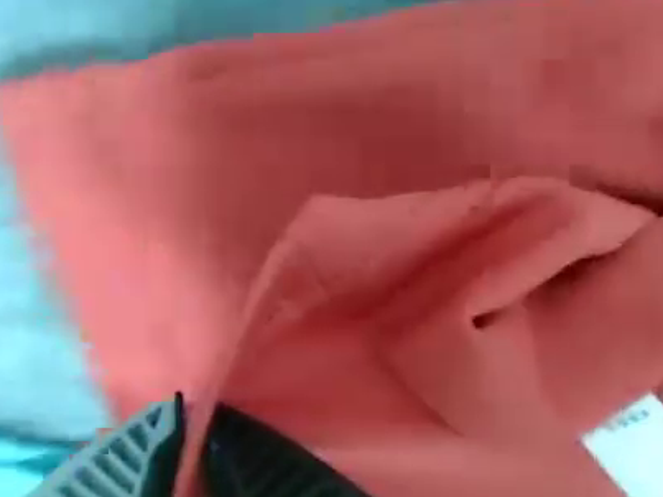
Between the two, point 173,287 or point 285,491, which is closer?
point 285,491

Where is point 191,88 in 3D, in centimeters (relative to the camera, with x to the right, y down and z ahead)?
(-2.6, -3.0, 13.9)

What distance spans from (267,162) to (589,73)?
2.49 inches

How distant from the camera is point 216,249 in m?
0.151

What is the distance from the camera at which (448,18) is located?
0.142m

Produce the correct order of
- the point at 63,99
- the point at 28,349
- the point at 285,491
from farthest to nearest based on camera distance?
the point at 28,349 → the point at 63,99 → the point at 285,491

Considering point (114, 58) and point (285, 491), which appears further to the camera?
point (114, 58)

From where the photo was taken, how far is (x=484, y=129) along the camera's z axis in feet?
0.494

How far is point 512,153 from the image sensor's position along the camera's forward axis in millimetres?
153

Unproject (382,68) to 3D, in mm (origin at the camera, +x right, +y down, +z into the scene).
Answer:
(9, -33, 143)

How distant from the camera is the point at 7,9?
0.425 ft

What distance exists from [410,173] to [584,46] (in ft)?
0.127

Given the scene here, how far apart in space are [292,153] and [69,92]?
4.4cm

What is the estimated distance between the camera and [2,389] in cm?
15.9

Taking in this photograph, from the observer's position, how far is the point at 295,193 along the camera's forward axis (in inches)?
5.93

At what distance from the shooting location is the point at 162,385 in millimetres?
159

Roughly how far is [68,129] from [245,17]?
39 mm

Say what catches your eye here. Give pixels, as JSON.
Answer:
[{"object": "red shirt", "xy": [418, 278]}]
